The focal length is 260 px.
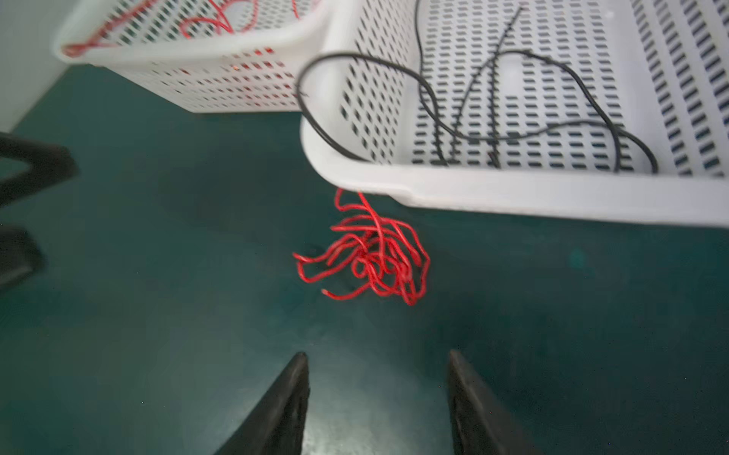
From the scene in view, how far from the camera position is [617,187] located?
0.096m

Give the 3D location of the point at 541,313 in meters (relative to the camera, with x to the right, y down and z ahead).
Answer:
(0.112, 0.060, 0.175)

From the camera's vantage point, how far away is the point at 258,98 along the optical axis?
0.839 feet

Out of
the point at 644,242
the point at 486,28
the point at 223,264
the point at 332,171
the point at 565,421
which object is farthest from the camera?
the point at 486,28

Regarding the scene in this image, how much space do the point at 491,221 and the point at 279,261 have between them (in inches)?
7.16

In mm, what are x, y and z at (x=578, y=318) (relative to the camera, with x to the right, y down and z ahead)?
(133, 62, 170)

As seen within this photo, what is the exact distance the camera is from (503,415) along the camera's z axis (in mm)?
65

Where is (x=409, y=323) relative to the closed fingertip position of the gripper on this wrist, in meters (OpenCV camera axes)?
(0.025, 0.021, 0.094)

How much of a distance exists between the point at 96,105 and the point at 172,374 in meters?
0.395

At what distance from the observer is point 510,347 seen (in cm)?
17.1

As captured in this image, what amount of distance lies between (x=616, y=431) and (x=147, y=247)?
397mm

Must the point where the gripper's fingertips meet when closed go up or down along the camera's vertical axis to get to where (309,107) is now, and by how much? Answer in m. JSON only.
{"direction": "up", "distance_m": 0.106}

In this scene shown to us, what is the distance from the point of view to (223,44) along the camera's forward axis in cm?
17.7

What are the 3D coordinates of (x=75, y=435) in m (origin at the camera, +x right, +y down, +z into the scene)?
(-0.242, 0.162, 0.205)

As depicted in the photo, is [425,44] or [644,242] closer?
[644,242]

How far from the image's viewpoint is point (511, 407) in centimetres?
16.0

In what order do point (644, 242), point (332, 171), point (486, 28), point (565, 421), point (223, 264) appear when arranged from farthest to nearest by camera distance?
point (486, 28) > point (223, 264) > point (644, 242) > point (565, 421) > point (332, 171)

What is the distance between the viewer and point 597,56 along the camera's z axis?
23.4cm

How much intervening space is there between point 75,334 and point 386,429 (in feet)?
0.977

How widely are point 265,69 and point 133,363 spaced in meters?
0.259

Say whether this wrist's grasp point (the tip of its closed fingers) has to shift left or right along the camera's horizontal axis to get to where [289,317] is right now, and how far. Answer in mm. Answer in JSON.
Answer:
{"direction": "left", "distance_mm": 70}

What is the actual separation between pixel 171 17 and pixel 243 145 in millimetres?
174

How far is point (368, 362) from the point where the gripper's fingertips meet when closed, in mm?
101

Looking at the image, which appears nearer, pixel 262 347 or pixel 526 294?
pixel 526 294

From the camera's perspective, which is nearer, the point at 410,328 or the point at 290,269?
the point at 410,328

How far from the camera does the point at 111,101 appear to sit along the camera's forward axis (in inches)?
14.29

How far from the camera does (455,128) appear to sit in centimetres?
22.2
